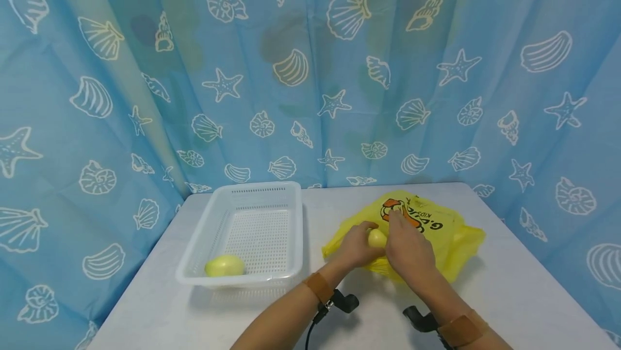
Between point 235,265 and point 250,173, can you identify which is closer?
point 235,265

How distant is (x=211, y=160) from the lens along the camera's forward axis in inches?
31.79

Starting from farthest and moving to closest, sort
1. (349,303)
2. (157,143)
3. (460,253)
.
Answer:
(157,143) → (460,253) → (349,303)

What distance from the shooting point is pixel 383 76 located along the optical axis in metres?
0.61

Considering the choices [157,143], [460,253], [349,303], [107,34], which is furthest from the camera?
[157,143]

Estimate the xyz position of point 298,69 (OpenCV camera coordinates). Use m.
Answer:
(-0.018, -0.298, 0.609)

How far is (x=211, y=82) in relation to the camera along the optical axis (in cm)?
63.1

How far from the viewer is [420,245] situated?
0.42 metres

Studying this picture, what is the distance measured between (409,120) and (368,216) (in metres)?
0.34

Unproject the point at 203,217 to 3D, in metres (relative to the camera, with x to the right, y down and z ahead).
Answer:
(-0.272, 0.124, 0.644)

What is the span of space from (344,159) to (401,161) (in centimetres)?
18.8

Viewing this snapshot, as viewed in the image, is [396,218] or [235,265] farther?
[235,265]

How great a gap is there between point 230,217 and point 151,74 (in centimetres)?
48.7

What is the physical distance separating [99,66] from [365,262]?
0.78m

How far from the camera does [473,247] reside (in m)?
0.53

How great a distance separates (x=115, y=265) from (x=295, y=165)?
567 millimetres

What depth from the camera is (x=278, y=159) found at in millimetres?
799

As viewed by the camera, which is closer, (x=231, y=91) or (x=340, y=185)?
(x=231, y=91)

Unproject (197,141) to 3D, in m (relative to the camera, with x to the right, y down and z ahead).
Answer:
(-0.342, -0.119, 0.760)

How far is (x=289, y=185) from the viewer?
2.461ft

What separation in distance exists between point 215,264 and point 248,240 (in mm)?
140

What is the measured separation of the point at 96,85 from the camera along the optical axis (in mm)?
542

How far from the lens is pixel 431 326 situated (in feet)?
1.24
